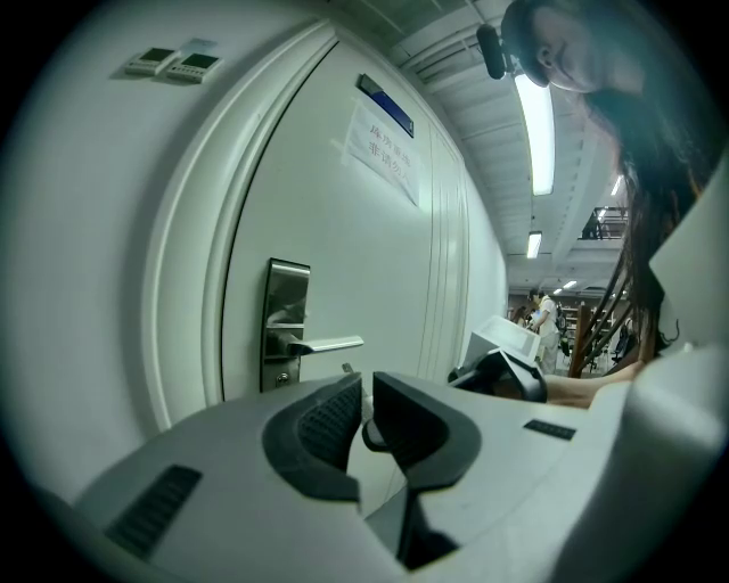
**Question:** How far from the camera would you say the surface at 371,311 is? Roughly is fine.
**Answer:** About 40 cm

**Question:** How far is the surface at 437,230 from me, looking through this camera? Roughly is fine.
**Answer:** About 63 cm

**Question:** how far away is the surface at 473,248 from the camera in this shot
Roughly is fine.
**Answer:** About 104 cm

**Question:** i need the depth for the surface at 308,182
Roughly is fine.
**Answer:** About 28 cm

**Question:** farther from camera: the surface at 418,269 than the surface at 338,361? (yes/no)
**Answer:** Yes

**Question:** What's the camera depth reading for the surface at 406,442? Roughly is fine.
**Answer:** About 7 cm

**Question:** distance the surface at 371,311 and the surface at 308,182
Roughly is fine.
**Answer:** About 30 cm

